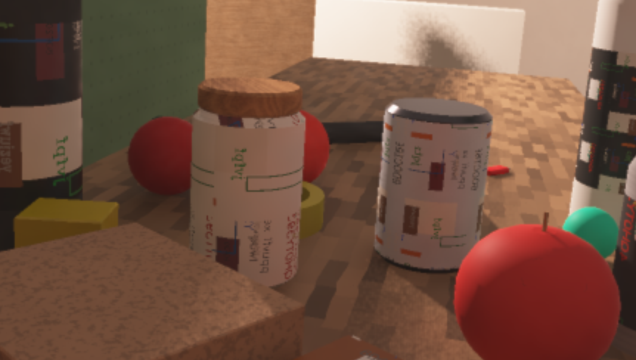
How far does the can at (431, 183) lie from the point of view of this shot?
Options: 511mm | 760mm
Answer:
511mm
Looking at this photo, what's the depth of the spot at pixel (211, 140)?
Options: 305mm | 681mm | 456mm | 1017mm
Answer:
456mm
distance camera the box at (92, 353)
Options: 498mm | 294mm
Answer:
294mm
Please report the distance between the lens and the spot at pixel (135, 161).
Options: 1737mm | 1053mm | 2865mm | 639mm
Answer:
639mm
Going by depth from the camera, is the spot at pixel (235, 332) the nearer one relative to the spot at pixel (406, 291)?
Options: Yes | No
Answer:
Yes
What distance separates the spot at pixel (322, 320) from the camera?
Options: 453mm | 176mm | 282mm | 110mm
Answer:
453mm
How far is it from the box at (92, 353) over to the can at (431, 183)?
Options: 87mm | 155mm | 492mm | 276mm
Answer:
276mm
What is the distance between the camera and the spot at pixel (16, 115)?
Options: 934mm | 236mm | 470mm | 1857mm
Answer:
470mm
